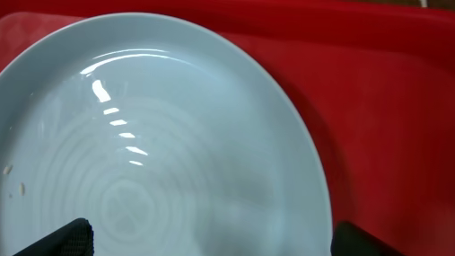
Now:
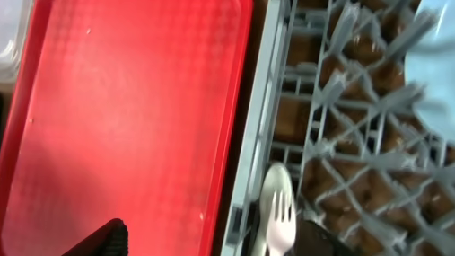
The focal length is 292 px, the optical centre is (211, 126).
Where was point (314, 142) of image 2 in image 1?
out of view
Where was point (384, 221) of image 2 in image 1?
out of view
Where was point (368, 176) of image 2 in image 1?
out of view
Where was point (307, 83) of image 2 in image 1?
out of view
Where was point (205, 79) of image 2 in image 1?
out of view
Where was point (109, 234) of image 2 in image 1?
on the gripper
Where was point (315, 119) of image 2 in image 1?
out of view
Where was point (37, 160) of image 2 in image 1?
out of view
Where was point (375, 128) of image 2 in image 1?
out of view
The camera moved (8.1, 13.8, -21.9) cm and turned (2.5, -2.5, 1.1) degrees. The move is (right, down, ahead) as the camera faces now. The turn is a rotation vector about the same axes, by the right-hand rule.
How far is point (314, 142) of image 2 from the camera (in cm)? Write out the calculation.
Match in image 1: out of view, so can't triangulate
Estimated depth ≈ 28.9 cm
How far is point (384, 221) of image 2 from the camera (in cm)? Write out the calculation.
Match in image 1: out of view, so can't triangulate
Estimated depth ≈ 27.4 cm
